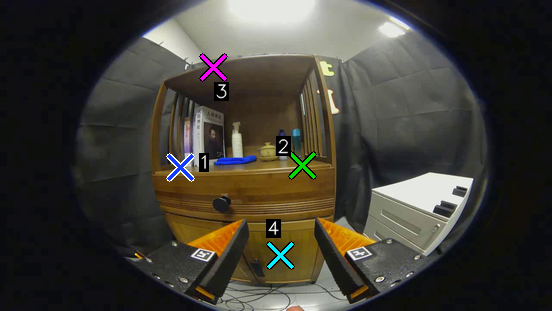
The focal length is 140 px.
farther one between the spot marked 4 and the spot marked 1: the spot marked 1
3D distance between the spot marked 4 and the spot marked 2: 314 millimeters
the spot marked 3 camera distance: 318 millimeters
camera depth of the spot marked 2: 351 millimeters
